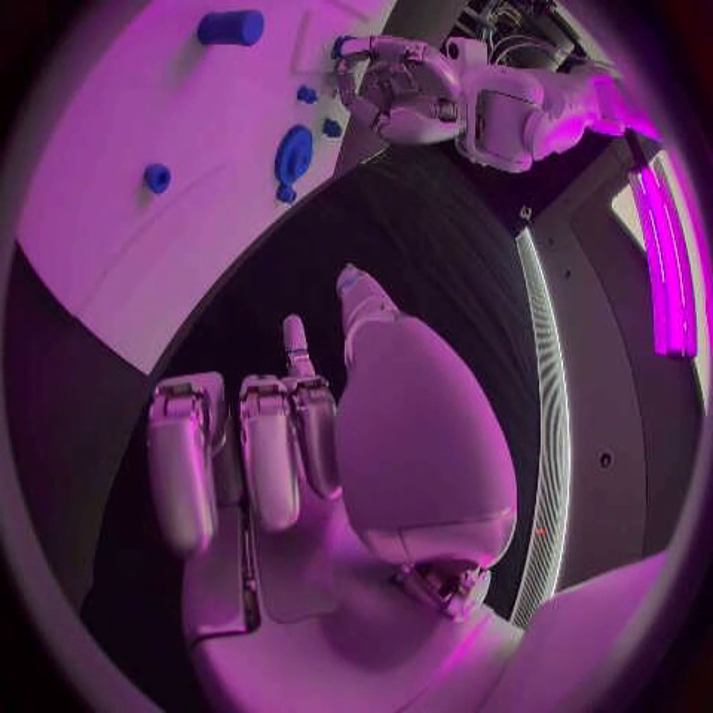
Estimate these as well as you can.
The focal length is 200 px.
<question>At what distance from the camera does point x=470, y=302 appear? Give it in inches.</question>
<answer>It's about 38.3in away.</answer>
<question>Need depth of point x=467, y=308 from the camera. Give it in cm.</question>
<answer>94.8cm.</answer>
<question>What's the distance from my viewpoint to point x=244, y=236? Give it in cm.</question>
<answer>Around 20.5cm.</answer>
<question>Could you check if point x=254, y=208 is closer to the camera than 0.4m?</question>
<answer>Yep</answer>
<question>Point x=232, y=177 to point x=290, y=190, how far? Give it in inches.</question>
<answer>Around 3.7in, point to point.</answer>
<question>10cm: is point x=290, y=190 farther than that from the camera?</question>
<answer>Yep</answer>
